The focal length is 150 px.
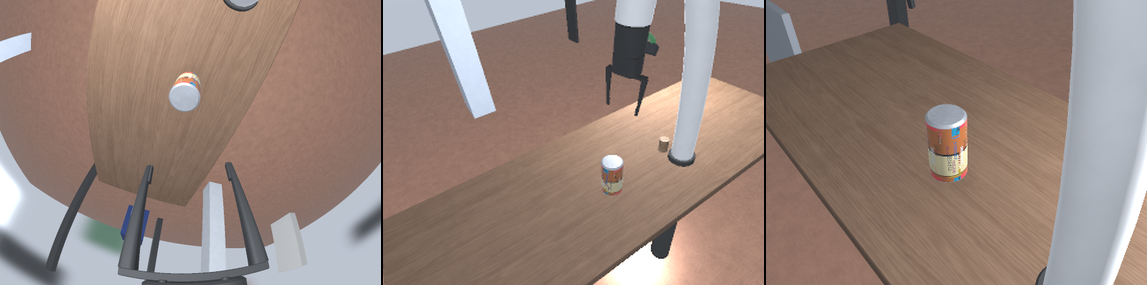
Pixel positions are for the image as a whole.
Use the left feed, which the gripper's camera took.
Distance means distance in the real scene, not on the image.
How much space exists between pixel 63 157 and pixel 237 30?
250.9 cm

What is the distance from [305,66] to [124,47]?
4.002 ft

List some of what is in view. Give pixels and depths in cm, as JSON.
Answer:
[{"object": "can", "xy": [185, 92], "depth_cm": 28.9}]

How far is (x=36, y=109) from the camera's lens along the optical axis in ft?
3.835

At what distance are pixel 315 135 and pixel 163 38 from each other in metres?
1.643

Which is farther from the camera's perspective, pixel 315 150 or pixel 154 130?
pixel 315 150

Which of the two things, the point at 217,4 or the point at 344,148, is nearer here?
the point at 217,4

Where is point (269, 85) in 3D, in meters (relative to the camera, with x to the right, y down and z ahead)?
(0.591, -0.430, 0.960)

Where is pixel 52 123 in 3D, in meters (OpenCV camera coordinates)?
(-1.741, -0.236, 1.306)

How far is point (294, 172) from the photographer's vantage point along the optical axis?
1537mm

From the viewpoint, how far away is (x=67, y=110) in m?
1.190

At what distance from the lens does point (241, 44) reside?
314 mm

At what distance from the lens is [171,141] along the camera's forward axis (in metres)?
0.525

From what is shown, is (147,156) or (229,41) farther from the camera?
(147,156)

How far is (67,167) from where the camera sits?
1.829m

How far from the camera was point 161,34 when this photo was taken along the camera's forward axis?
0.311m

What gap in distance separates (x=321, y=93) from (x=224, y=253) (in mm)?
1667

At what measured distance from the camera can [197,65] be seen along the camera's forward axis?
14.21 inches
